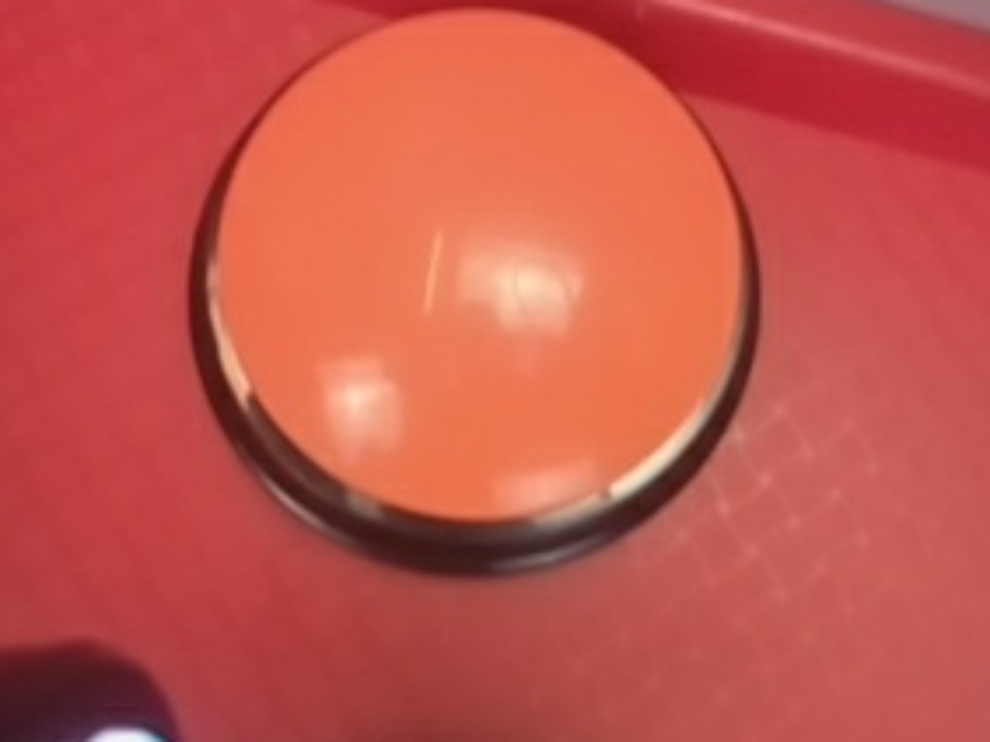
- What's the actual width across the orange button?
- 7.6 centimeters
